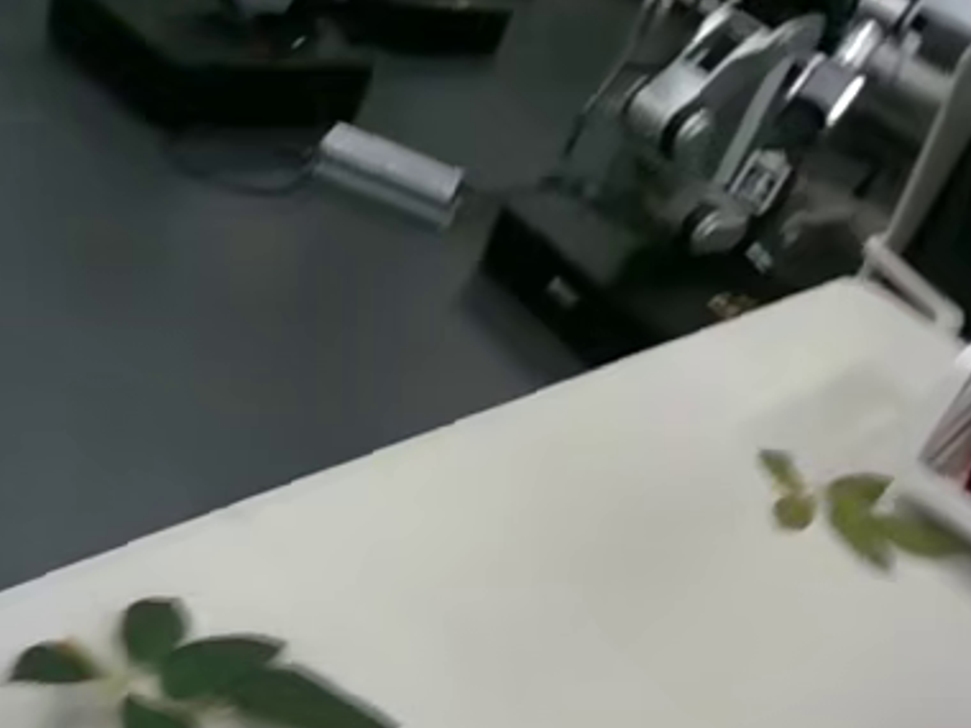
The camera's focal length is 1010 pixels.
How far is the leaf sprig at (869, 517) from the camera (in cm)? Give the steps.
Actual size ≈ 14.9 cm
Endpoints: (767, 473), (953, 554)
Size in pixels = √((953 - 767)² + (554 - 473)²) = 203 px
Distance = focal length · actual size / size in pixels = 1010 · 14.9 / 203 = 74.1 cm
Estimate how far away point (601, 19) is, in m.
5.243
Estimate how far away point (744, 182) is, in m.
2.004
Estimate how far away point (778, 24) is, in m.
2.164
